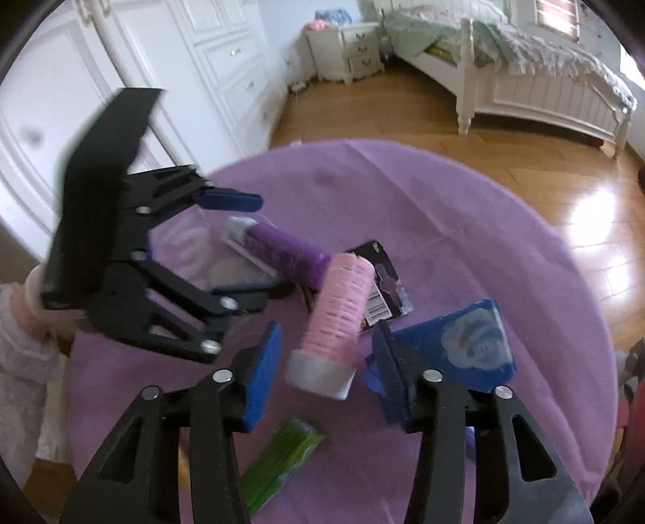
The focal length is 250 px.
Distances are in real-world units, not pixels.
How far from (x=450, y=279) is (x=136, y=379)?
0.920ft

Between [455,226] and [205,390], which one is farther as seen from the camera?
[455,226]

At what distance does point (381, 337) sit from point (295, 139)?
1.522m

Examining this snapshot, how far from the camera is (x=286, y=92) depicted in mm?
1777

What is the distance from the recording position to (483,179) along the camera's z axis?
0.611 ft

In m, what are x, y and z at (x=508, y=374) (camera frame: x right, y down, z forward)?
(0.100, 0.057, 0.099)

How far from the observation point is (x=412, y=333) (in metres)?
0.129

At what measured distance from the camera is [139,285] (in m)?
0.097

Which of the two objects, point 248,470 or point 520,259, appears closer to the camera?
point 248,470

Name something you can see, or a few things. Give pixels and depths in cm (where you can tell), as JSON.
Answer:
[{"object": "pale sleeve", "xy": [21, 386]}, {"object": "green wrapper", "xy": [282, 454], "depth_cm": 10.0}, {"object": "pink ribbed tube", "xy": [343, 311], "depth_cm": 12.8}, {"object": "black card wrapper", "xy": [378, 282]}, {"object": "purple tube", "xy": [282, 245], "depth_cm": 16.9}, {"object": "blue packet", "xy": [464, 338], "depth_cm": 11.5}]

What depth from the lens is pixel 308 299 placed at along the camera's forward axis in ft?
0.567

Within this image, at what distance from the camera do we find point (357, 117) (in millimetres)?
1387

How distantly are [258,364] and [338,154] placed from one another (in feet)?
0.739

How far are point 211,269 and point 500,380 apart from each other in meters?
0.236

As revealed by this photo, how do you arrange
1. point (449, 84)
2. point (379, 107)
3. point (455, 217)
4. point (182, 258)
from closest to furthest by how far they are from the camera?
point (455, 217)
point (182, 258)
point (449, 84)
point (379, 107)

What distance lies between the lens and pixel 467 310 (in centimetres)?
12.0

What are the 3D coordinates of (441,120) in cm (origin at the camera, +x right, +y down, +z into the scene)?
(72.8, -91.9, 121.5)

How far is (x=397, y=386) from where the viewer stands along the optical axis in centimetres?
7.9
